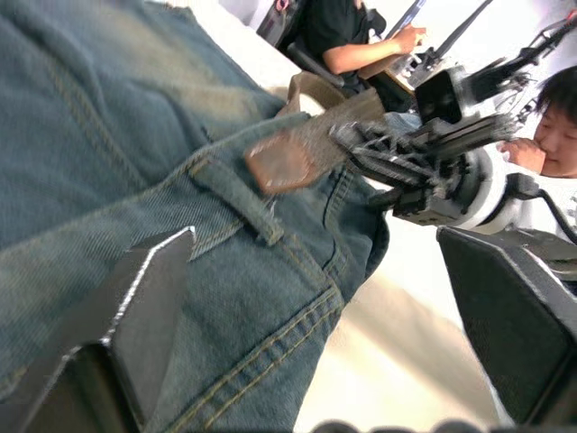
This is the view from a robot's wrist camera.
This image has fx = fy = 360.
[INFO] closer to viewer the point at 398,416 vs the table near 251,50: the point at 398,416
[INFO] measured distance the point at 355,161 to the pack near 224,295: not in view
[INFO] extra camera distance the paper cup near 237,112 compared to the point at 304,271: not found
